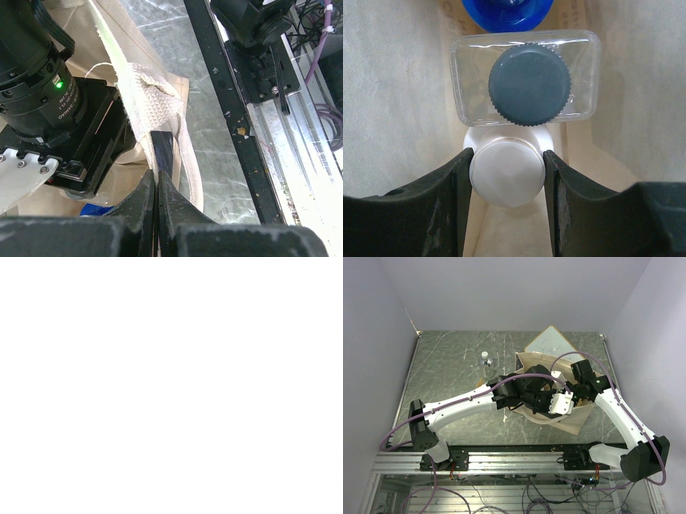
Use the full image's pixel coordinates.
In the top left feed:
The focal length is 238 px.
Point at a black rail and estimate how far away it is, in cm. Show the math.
Position in the image: (232, 115)
Edges: (223, 114), (244, 107)
Apparent size = √((244 − 223)² + (114 − 107)²) = 22 px
Actual size ≈ 3.6 cm
Depth = focal length × actual size / apparent size = 238 × 3.6 / 22 = 38.9 cm
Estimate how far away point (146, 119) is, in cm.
14.0
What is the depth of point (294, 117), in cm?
35.4
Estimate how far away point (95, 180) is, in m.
0.184
